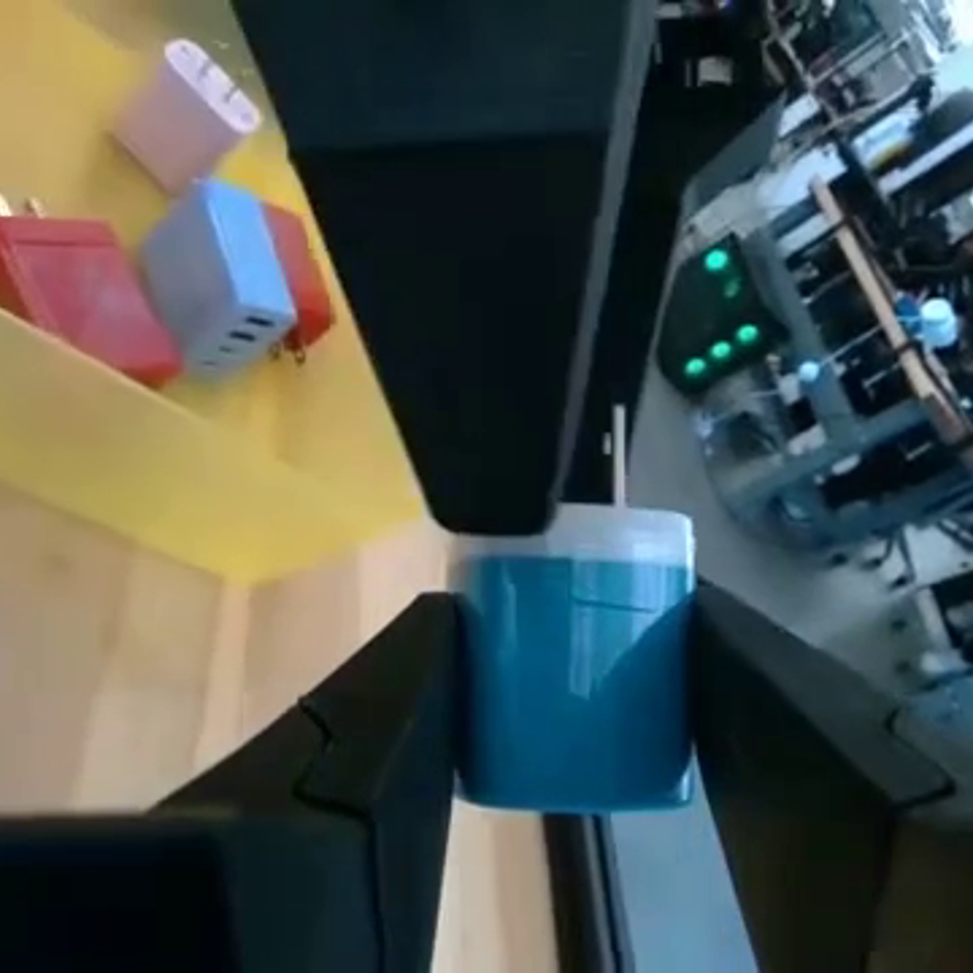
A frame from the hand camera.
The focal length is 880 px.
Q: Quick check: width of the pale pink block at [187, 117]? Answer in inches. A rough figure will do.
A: 2 in
